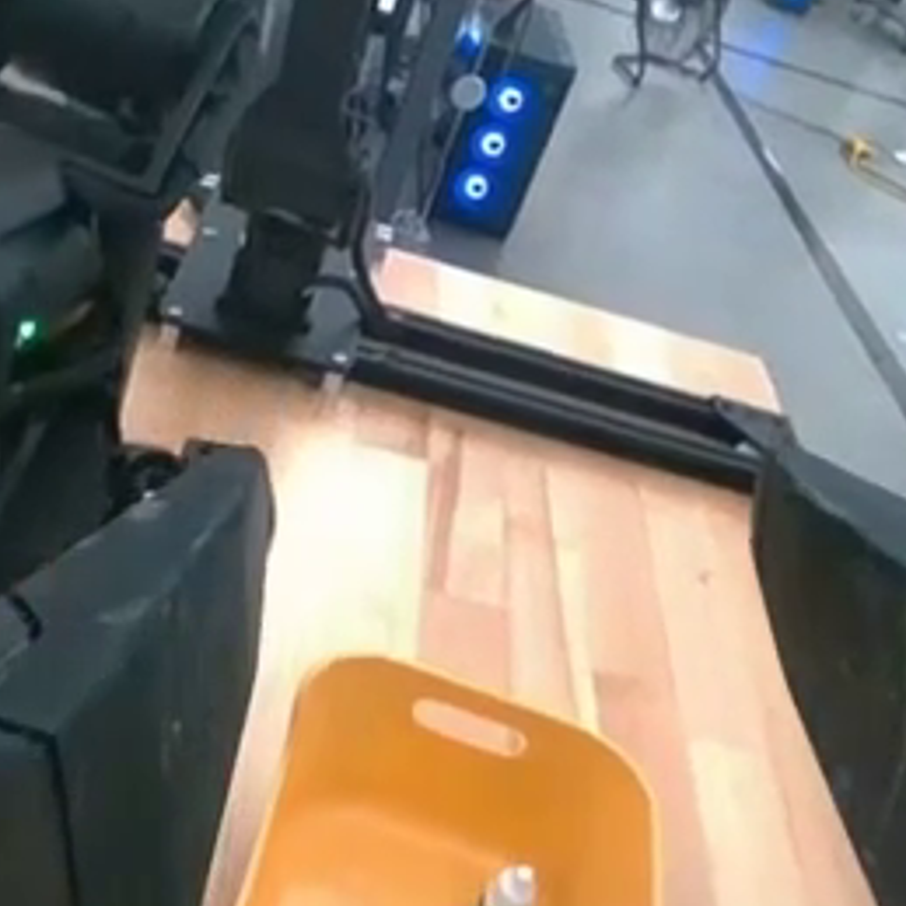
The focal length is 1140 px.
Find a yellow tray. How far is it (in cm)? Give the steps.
Location: (442, 785)
Edges: (271, 808), (652, 808)
Apparent size = 652 - 271 = 381 px
Physical size ~ 15.2 cm
Distance = focal length * physical size / apparent size = 1140 * 15.2 / 381 = 45.5 cm
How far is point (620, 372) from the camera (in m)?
0.819
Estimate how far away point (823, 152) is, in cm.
449.4
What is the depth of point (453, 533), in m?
0.650
